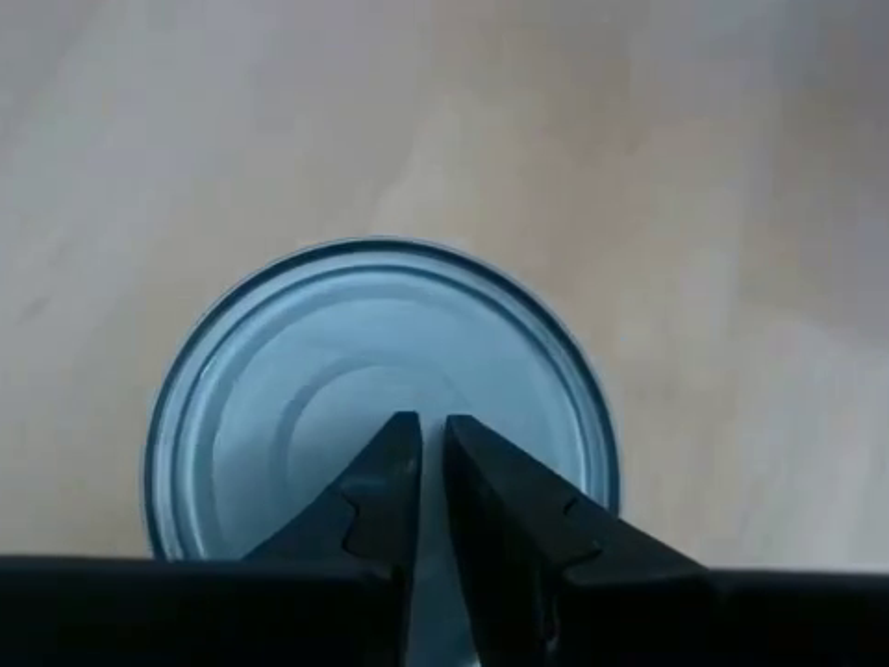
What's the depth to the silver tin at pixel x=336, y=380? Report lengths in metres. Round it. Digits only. 0.13
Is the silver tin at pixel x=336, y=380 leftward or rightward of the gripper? left
